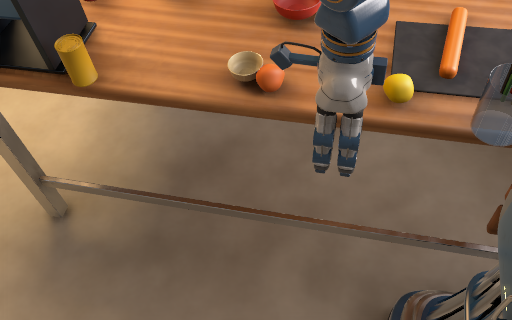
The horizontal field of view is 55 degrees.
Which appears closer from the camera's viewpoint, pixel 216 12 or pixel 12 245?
pixel 216 12

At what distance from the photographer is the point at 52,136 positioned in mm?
2006

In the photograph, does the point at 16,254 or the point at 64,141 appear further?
the point at 64,141

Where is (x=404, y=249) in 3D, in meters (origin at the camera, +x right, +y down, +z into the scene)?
(0.481, 0.290, 1.584)

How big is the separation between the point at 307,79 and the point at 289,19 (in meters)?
0.210

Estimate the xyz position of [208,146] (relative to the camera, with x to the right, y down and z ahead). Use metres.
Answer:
(-0.185, -0.053, 1.910)

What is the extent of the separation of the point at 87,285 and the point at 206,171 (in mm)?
570

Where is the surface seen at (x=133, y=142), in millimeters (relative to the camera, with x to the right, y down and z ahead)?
(-489, -70, 1952)

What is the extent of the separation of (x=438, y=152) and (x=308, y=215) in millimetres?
552

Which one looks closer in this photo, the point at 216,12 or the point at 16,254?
the point at 216,12

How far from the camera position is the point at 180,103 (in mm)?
1044

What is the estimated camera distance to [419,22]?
112.2 cm

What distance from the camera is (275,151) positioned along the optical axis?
186.9cm

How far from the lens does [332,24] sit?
495mm

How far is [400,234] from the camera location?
1375mm

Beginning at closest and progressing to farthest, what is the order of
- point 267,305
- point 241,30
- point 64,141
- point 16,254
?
point 241,30 < point 267,305 < point 16,254 < point 64,141

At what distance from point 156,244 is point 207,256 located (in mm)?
186

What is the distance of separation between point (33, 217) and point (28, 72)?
81.8cm

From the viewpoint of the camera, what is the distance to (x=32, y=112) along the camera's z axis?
2.100 meters

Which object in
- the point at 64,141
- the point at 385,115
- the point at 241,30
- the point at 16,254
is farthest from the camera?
the point at 64,141

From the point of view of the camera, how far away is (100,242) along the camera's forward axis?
1687 millimetres

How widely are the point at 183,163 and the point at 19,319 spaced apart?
2.466 feet

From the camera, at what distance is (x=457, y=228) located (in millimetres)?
1614
